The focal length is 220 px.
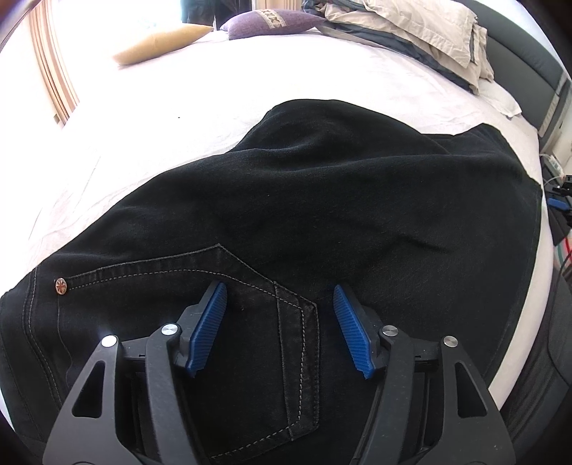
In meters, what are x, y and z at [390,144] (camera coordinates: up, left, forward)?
(0.069, -0.085, 0.149)

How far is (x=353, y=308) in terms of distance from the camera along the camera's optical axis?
9.1cm

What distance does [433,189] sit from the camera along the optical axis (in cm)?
13.3

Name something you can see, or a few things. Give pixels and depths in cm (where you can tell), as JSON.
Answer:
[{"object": "purple cushion", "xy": [268, 21]}, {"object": "back pocket", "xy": [250, 322], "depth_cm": 11.3}, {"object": "white bed sheet", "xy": [142, 118]}, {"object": "copper rivet", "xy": [60, 286]}, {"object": "yellow cushion", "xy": [161, 43]}]

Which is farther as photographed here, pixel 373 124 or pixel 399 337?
pixel 373 124

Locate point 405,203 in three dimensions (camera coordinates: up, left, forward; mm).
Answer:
(19, -81, 129)

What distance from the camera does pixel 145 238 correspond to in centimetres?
10.7

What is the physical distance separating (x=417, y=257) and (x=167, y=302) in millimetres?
151

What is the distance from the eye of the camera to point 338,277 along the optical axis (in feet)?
0.392

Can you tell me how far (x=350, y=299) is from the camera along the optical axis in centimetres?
9.6

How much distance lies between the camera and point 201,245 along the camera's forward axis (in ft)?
0.372

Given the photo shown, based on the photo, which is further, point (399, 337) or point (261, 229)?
point (261, 229)

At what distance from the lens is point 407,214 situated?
0.417 ft

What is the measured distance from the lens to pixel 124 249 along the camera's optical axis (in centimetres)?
10.4

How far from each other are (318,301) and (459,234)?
0.389ft

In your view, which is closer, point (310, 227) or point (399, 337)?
point (399, 337)

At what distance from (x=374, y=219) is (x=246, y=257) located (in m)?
0.077

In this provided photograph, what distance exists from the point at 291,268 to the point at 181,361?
0.247 feet
